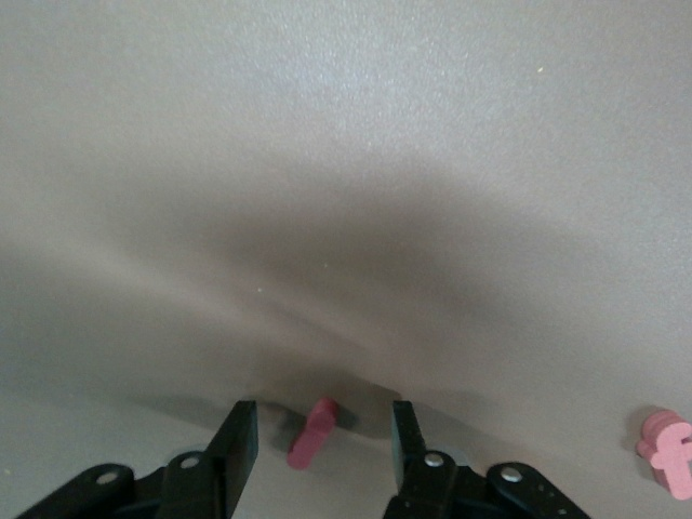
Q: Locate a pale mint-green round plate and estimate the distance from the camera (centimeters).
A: There isn't a pale mint-green round plate in this view.
Q: Could you estimate how far the pinkish letter at (665, 448) is from the camera in centimeters? Tell me briefly.
A: 14.8 cm.
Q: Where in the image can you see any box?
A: I can't find the box in this picture.
